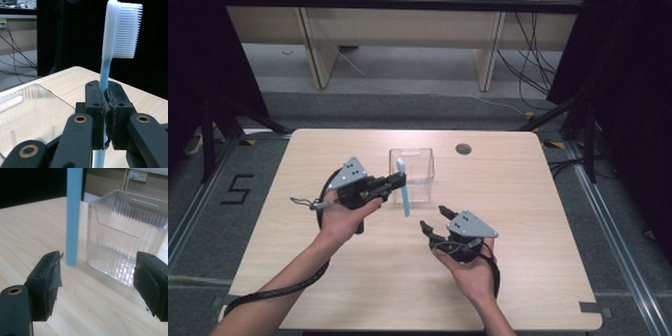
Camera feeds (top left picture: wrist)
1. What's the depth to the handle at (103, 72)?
About 9.1 cm
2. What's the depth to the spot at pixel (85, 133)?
About 6.2 cm
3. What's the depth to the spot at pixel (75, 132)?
About 6.3 cm
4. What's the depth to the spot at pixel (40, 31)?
About 131.6 cm
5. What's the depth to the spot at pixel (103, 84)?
About 9.6 cm
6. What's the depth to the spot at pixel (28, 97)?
About 25.8 cm
